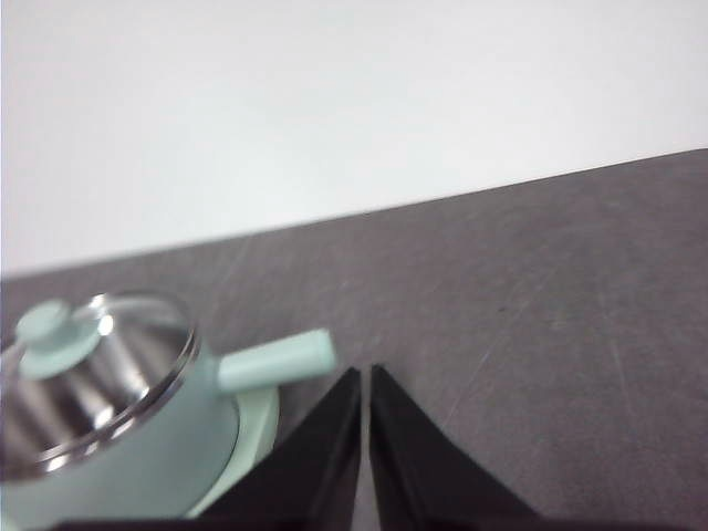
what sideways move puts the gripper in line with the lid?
left by 168 millimeters
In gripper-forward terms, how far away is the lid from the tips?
approx. 160 millimeters
